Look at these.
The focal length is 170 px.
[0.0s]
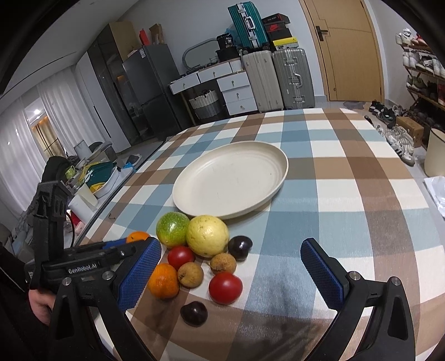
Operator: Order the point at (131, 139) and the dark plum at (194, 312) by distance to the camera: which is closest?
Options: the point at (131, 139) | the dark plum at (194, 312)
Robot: the dark plum at (194, 312)
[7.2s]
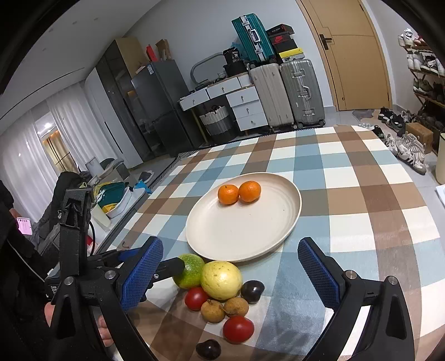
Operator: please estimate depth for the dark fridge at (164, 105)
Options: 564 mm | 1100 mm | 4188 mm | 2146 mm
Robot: 2146 mm
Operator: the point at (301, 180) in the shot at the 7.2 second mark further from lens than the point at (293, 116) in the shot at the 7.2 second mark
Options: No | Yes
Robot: No
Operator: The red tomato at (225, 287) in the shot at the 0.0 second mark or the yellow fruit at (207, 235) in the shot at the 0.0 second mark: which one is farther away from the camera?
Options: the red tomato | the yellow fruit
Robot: the yellow fruit
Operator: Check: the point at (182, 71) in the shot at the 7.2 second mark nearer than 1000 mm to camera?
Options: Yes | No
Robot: No
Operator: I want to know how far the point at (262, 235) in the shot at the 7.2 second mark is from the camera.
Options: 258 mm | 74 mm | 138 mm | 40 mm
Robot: 258 mm
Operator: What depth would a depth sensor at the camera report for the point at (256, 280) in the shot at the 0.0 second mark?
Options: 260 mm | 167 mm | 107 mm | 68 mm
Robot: 167 mm
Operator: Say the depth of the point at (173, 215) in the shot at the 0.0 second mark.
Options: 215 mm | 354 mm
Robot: 215 mm
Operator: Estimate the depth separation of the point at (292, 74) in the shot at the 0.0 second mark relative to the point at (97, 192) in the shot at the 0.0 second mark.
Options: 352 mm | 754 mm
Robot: 754 mm
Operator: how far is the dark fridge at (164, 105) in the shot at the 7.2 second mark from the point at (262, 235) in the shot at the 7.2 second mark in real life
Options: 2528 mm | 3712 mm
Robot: 2528 mm
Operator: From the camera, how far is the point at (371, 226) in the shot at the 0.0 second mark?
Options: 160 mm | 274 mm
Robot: 160 mm
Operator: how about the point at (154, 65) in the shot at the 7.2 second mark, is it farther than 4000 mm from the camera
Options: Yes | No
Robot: No
